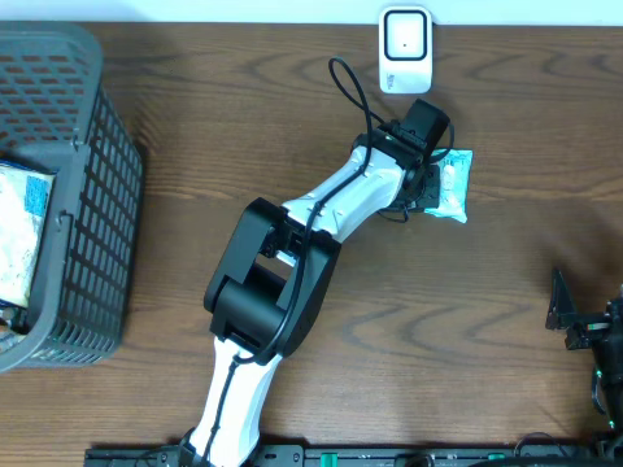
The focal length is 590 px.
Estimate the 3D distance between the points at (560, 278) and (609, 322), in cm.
8.0
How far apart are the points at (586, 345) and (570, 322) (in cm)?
5.1
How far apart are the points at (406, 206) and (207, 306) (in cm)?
38.8
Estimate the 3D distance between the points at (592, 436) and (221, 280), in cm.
49.2
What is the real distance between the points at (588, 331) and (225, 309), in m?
0.415
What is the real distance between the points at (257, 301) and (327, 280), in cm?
6.6
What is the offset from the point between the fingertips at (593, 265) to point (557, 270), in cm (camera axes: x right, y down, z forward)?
-5.0, 0.6, -1.2
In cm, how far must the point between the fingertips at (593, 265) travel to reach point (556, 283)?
5.5
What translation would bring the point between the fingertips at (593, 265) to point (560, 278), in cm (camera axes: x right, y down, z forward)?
-5.0, 1.5, -2.2
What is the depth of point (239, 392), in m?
0.591
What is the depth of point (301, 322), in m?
0.536
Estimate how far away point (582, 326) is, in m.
0.694
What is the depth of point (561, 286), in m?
0.732
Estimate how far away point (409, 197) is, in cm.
81.5
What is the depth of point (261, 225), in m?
0.521
